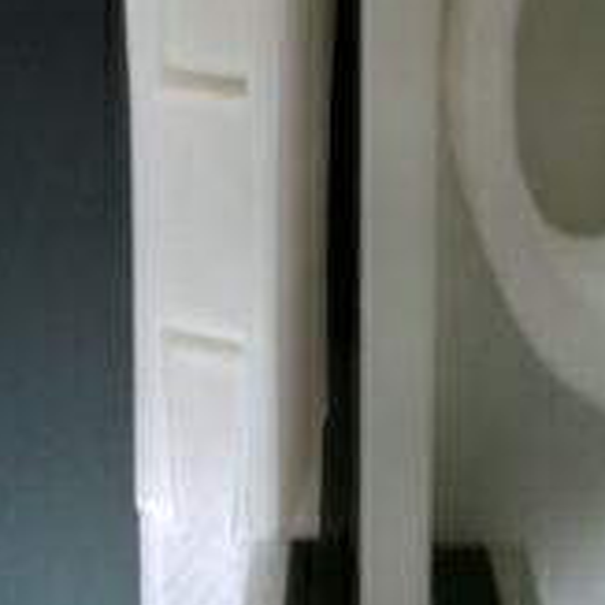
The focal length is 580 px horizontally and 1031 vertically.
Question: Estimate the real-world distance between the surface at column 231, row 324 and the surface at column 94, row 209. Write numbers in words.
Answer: Five centimetres.

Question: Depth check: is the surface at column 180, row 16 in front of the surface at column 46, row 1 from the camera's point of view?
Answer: Yes.

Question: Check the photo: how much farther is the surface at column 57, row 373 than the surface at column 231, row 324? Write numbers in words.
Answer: Four centimetres.

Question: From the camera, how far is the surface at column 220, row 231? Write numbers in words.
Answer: Eight centimetres.

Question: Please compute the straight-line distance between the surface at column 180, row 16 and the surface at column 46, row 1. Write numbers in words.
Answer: Five centimetres.

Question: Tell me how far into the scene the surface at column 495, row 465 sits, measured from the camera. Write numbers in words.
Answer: Eight centimetres.

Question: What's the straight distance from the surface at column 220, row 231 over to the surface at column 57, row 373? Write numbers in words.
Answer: Six centimetres.

